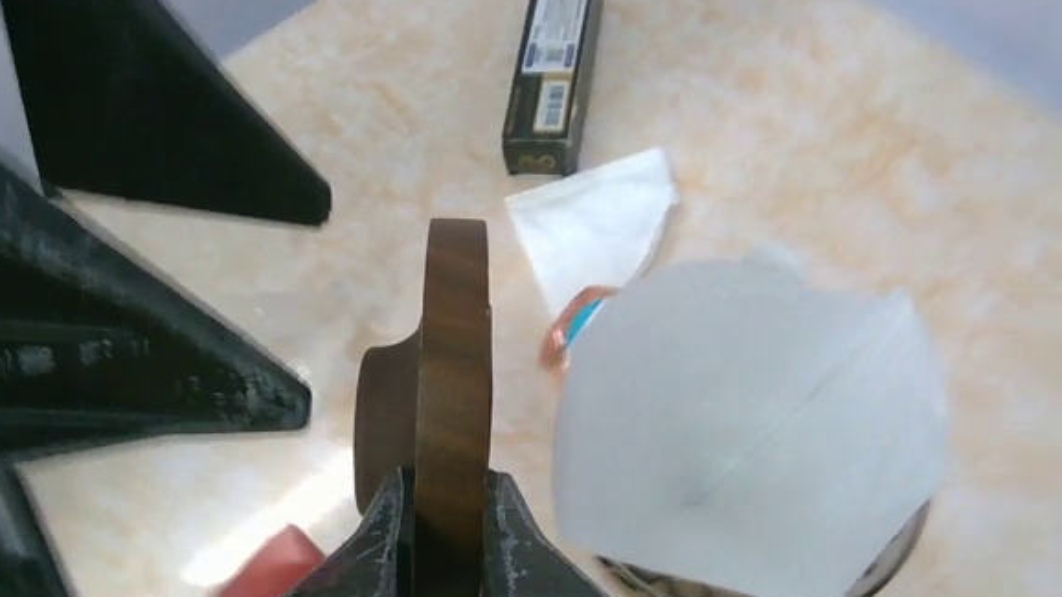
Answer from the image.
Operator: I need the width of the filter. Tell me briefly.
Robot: The filter is approximately 10.0 cm in width.
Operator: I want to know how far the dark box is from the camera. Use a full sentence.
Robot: From where the picture was taken, the dark box is about 51.1 cm away.
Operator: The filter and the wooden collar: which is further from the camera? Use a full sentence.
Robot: Checking the filter against the wooden collar, the farther from the camera turns out to be the filter.
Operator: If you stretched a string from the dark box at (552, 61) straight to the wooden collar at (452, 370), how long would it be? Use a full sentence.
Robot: From the dark box to the wooden collar it is 45.6 cm.
